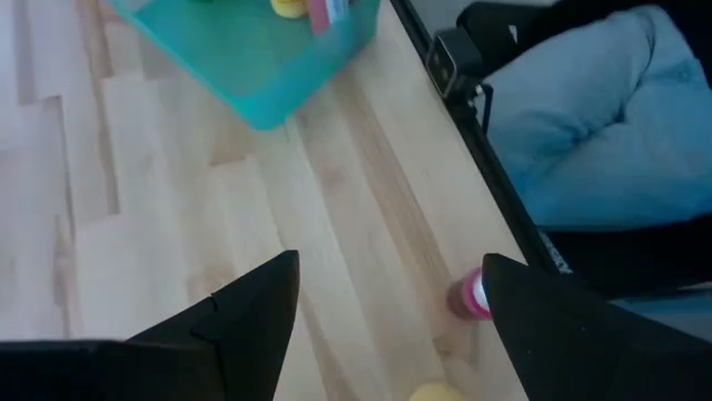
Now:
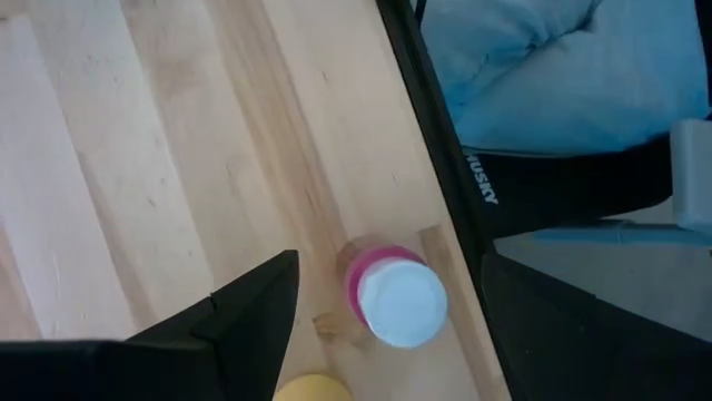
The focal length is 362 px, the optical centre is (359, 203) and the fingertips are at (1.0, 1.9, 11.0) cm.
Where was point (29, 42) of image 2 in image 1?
[255, 170]
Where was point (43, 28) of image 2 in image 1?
[262, 161]
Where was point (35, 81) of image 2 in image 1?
[256, 191]
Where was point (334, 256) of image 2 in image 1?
[445, 294]
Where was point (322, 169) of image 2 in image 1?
[431, 236]
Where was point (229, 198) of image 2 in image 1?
[372, 262]
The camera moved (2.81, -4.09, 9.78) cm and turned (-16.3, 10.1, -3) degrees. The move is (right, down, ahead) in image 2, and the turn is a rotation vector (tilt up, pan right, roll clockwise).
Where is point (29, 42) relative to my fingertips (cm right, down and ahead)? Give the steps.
Match in image 1: (255, 170)
Lens distortion: small
With the camera's turn undone = (255, 170) rotated by (16.3, -10.1, 3) degrees = (175, 45)
Parallax in x = 175 − 29 = 146 px
Pixels from centre = 175 − 359 = -184 px
Depth = (focal length × move right − pixels from centre × move ahead) / parallax = (362 × 2.81 − (-184) × 9.78) / 146 = (1017.22 − (-1799.52)) / 146 = 2816.74 / 146 = 19.3 cm
Right of the camera ≈ -17.8 cm
Down from the camera ≈ -8.7 cm
Offset = (right, down, depth) − fingertips = (-17.8, -8.7, 19.3) − (1.0, 1.9, 11.0) = (-18.8, -10.6, 8.3) cm
If I closed now, would that point be between the fingertips? no
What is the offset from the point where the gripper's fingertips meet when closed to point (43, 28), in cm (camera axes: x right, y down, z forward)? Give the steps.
Match in image 1: (262, 161)
Lens distortion: small
With the camera's turn undone = (262, 161) rotated by (16.3, -10.1, 3) degrees = (183, 35)
Parallax in x = 183 − 43 = 140 px
Pixels from centre = 183 − 359 = -176 px
Depth = (focal length × move right − pixels from centre × move ahead) / parallax = (362 × 2.81 − (-176) × 9.78) / 140 = (1017.22 − (-1721.28)) / 140 = 2738.5 / 140 = 19.6 cm
Right of the camera ≈ -17.3 cm
Down from the camera ≈ -9.6 cm
Offset = (right, down, depth) − fingertips = (-17.3, -9.6, 19.6) − (1.0, 1.9, 11.0) = (-18.3, -11.5, 8.6) cm
If I closed now, would that point be between the fingertips? no
